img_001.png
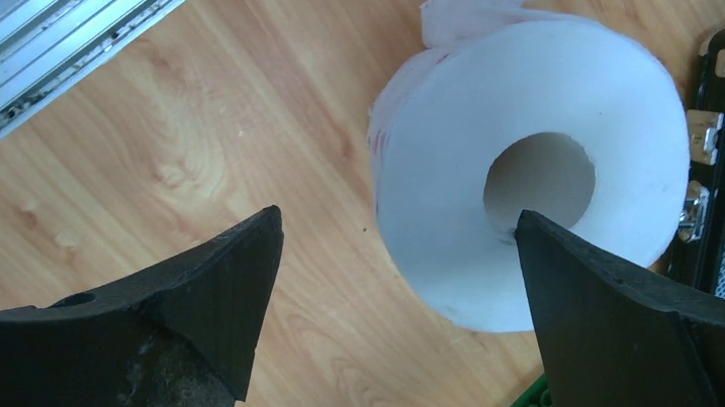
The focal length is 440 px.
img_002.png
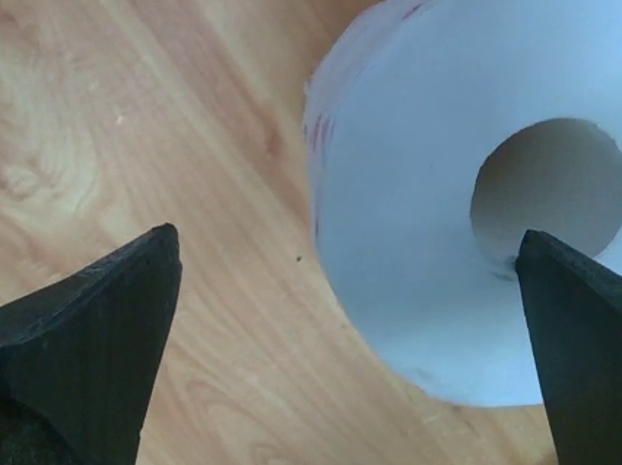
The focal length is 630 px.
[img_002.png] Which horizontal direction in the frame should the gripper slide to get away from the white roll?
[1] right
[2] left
[2]
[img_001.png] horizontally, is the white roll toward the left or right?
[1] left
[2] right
[2]
